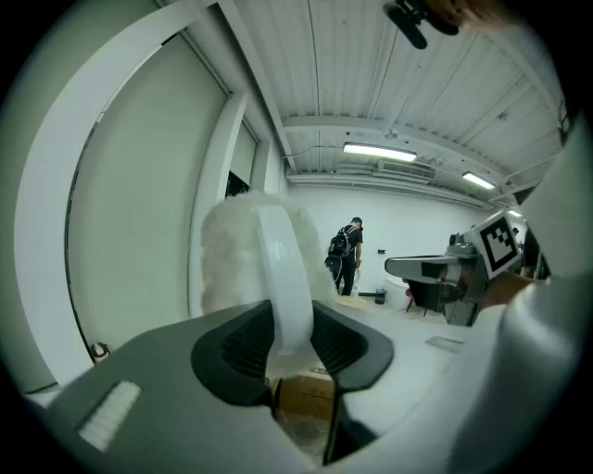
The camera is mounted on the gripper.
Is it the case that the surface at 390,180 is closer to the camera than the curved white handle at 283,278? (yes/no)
No
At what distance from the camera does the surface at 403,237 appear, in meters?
About 2.828 meters.
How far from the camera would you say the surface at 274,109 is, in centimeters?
Roughly 133.8 centimeters from the viewpoint.
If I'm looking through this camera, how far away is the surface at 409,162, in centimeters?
Its depth is about 204.2 centimeters.
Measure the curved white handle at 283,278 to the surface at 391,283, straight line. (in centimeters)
I get 325.2 centimeters.
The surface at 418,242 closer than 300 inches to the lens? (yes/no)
Yes
